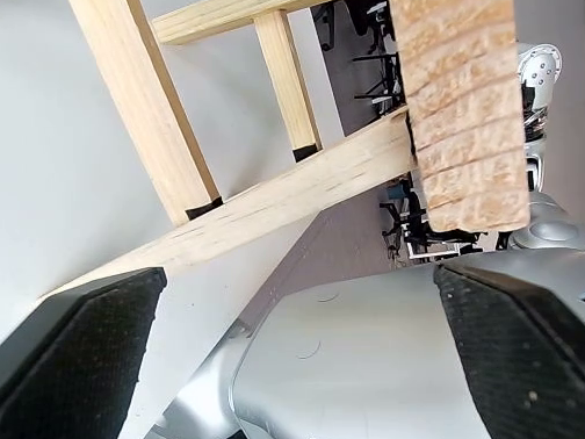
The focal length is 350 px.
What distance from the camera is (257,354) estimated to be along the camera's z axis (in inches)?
10.89

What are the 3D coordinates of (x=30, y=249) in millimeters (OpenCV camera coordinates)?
(-155, 18, 207)

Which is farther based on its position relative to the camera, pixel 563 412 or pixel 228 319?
pixel 228 319

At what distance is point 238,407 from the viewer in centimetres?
25.3

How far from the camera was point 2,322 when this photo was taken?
186mm

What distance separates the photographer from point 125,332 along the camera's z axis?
3.12 inches

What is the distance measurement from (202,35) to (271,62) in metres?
0.085

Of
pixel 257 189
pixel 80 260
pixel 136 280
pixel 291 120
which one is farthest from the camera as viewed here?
pixel 291 120

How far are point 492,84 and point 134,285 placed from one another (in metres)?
0.109

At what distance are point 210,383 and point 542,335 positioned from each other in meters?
0.301

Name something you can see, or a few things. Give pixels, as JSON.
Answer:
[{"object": "crossbar", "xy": [277, 187]}]

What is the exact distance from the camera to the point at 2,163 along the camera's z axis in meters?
0.203

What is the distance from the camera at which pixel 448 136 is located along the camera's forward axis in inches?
4.32

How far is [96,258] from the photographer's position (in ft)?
0.790

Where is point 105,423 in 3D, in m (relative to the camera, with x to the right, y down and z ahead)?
(-0.039, 0.042, 0.069)

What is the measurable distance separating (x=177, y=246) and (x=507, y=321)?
148mm

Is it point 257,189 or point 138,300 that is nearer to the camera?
point 138,300

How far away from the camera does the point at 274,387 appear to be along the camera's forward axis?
241mm
